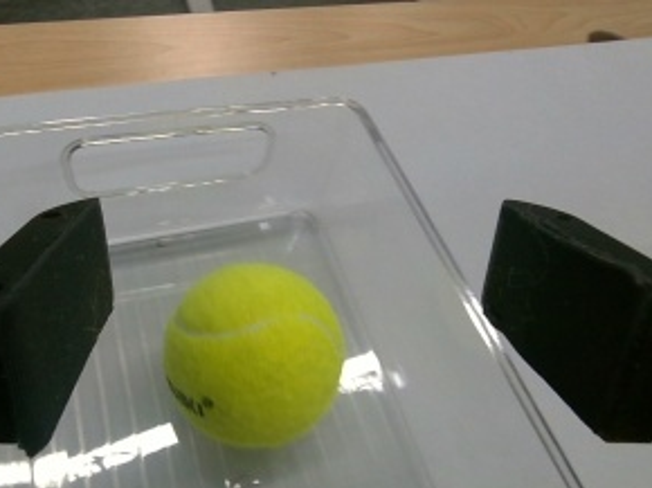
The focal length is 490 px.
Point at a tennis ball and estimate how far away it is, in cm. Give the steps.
Location: (257, 351)
Edges: (255, 264), (255, 446)
Size in pixels = 446 − 264 = 182 px
Actual size ≈ 6.0 cm
Depth = focal length × actual size ÷ size in pixels = 490 × 6.0 ÷ 182 = 16.2 cm
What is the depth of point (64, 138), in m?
0.183
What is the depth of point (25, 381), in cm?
7.3
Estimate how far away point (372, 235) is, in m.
0.265
